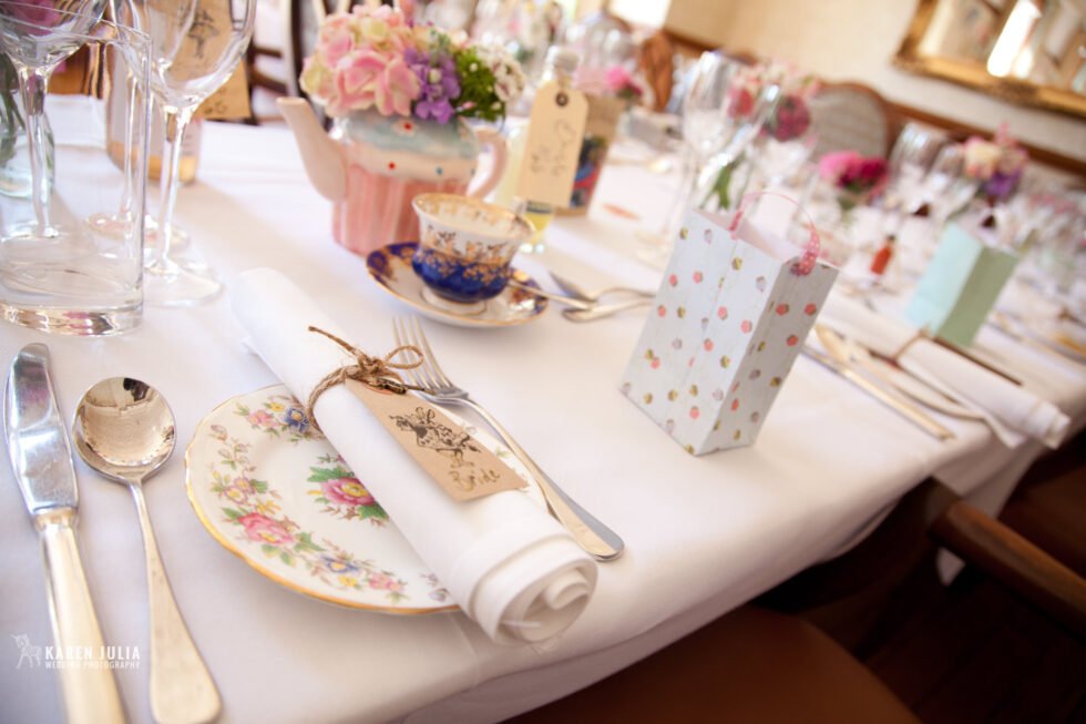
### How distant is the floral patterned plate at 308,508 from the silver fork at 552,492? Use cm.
~12.3 centimeters

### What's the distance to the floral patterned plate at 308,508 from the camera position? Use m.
Estimated at 0.376 meters.

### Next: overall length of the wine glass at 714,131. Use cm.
Estimated 21.5 centimeters.

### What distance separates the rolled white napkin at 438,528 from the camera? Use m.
Depth: 0.345 meters.

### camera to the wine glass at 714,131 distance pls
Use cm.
I'd say 90.3 centimeters.

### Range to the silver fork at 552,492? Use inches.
Somewhere near 17.1 inches.

